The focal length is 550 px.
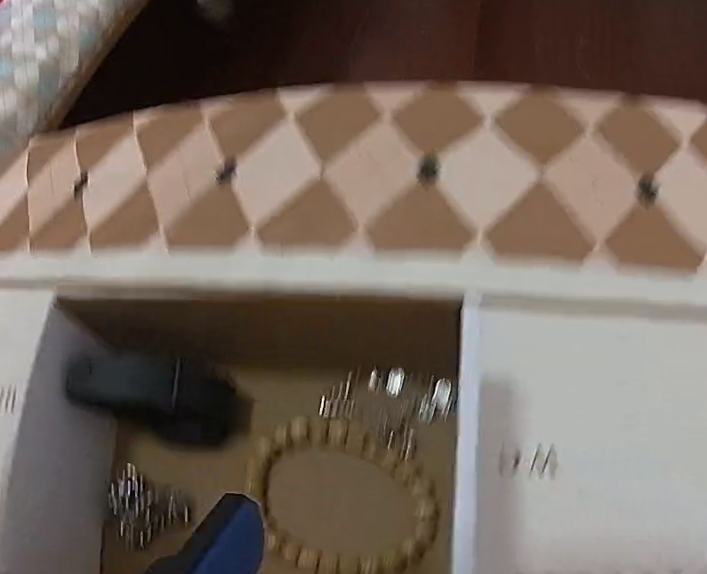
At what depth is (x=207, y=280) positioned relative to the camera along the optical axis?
286 mm

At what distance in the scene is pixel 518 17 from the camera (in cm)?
106.0

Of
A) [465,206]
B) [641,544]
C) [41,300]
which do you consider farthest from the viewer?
[41,300]

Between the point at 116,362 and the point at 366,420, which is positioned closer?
the point at 116,362

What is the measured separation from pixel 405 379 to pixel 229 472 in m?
0.090

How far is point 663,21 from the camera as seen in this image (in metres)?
1.012

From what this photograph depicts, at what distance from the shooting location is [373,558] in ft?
0.656

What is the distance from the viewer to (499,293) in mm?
252

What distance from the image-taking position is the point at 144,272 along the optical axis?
298mm

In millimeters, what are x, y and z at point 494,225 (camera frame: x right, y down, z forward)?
(70, -32, 271)

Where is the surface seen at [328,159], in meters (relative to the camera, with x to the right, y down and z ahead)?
(-0.016, -0.073, 0.311)

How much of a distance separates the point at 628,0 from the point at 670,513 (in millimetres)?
1278

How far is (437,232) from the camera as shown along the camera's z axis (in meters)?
0.274

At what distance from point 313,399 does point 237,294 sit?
0.070m

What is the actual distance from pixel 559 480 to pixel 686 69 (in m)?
1.076

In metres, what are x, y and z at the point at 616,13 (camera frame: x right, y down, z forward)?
(0.554, -0.647, 1.038)

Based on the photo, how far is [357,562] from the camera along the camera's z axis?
0.201 meters

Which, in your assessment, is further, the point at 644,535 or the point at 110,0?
the point at 110,0

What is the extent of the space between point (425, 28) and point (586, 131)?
907 mm

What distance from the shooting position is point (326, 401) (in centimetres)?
24.0

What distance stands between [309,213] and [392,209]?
45 mm

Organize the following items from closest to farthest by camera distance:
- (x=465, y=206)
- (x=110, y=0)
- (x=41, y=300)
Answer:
(x=465, y=206)
(x=41, y=300)
(x=110, y=0)

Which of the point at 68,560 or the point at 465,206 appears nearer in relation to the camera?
the point at 68,560
